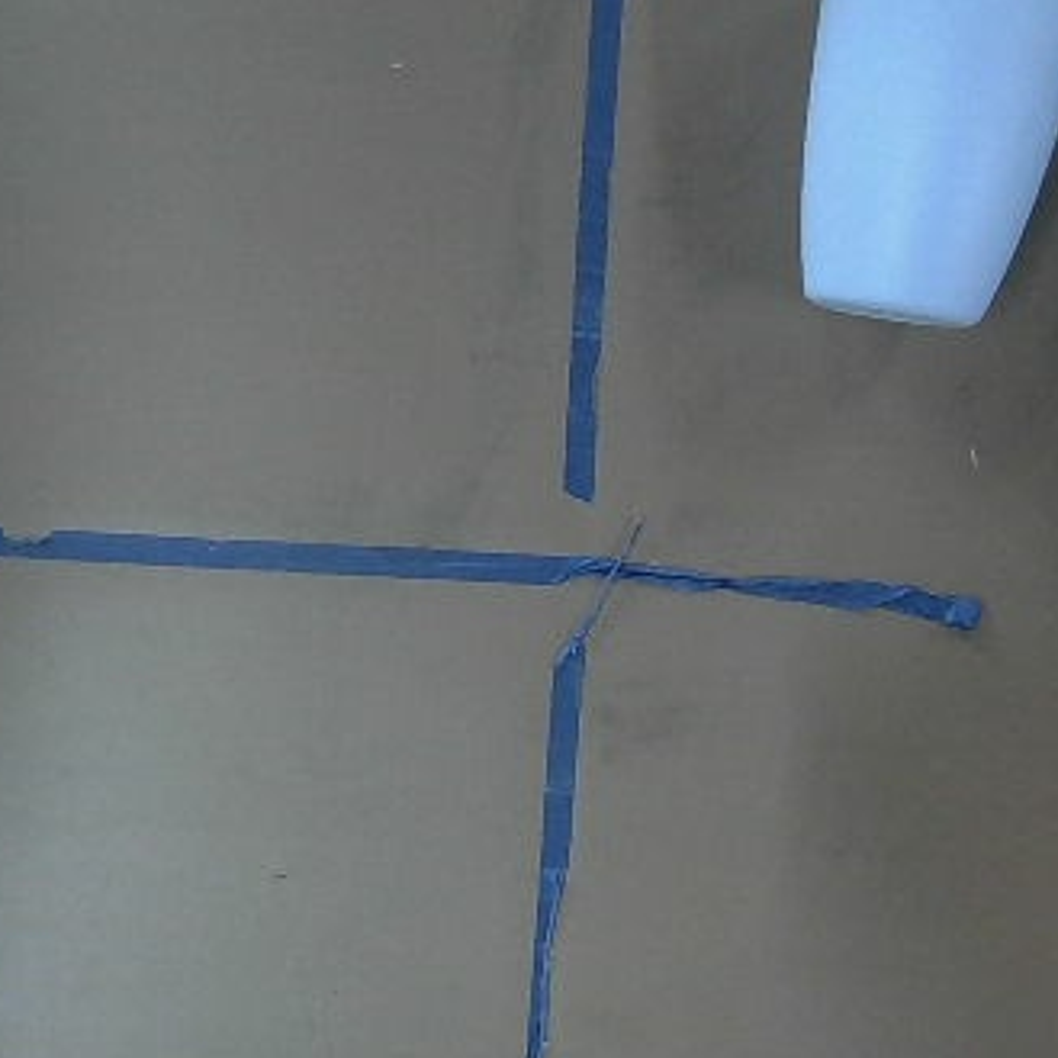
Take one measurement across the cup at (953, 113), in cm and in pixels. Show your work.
Actual size ≈ 6.9 cm
Edge pixels: (812, 94), (1057, 128)
Apparent size = √((1057 - 812)² + (128 - 94)²) = 247 px
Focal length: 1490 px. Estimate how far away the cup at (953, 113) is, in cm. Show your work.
Depth = focal length × actual size / apparent size = 1490 × 6.9 / 247 = 41.6 cm
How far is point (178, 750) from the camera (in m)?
0.50
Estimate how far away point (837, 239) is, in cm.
43.1
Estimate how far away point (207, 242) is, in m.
0.48
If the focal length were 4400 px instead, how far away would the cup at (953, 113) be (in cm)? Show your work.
Depth = focal length × actual size / apparent size = 4400 × 6.9 / 247 = 122.9 cm
